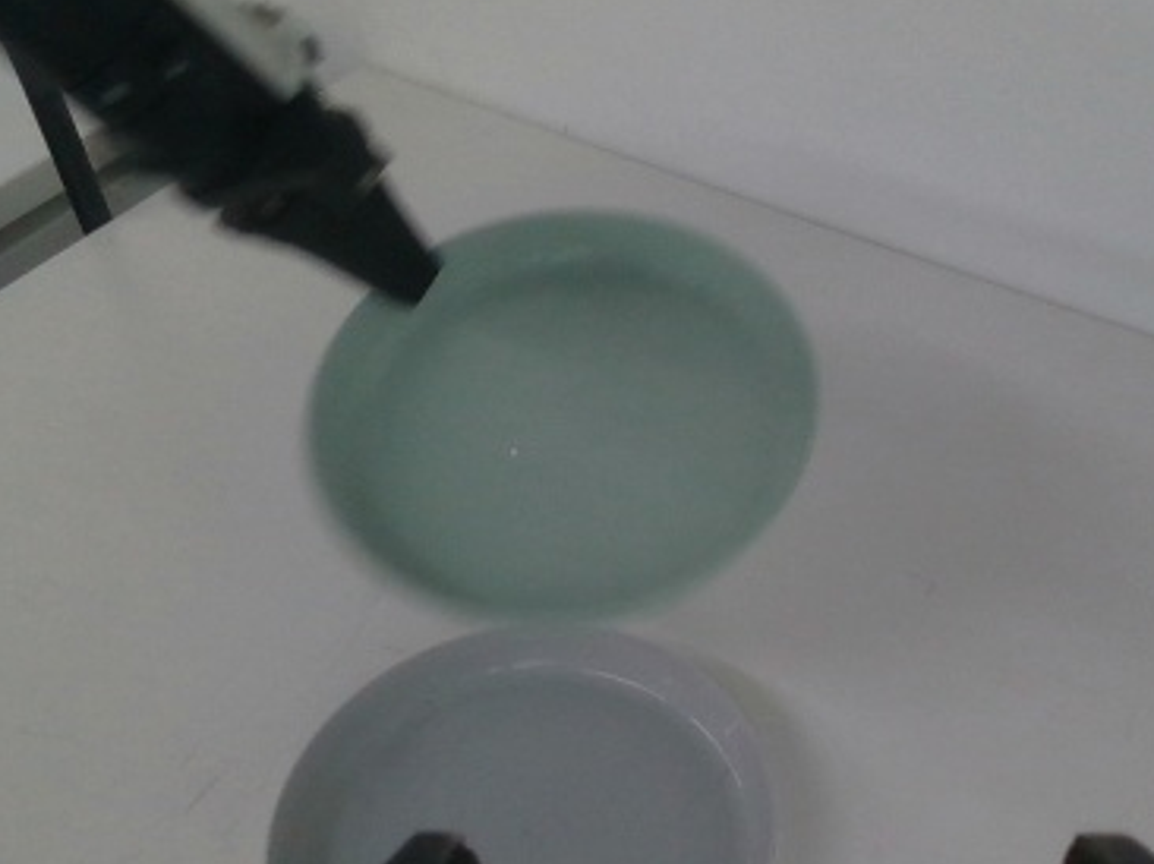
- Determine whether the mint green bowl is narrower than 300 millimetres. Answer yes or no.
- Yes
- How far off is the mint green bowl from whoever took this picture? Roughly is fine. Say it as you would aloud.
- Five hundred thirty-six millimetres
